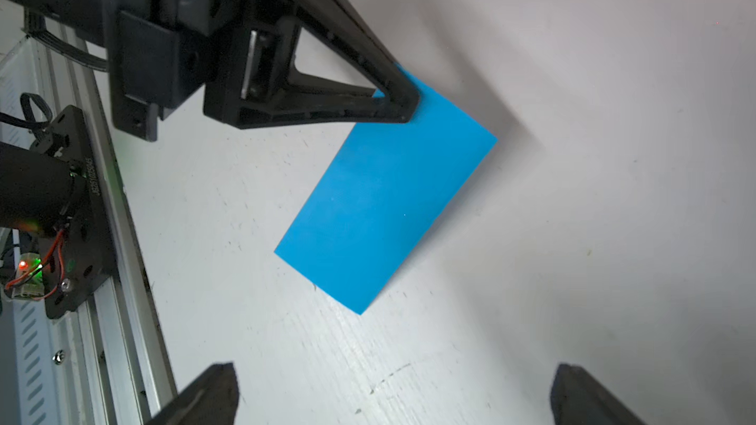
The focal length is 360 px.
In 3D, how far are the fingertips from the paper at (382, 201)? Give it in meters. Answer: 0.096 meters
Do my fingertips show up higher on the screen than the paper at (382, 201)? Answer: no
